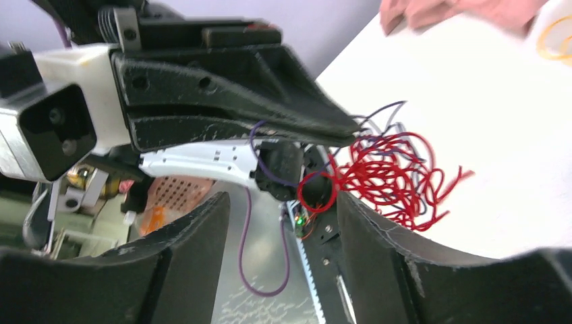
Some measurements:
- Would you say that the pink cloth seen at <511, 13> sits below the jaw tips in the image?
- no
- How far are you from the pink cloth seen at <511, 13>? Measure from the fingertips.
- 420mm
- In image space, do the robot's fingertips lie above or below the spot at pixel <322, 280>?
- above
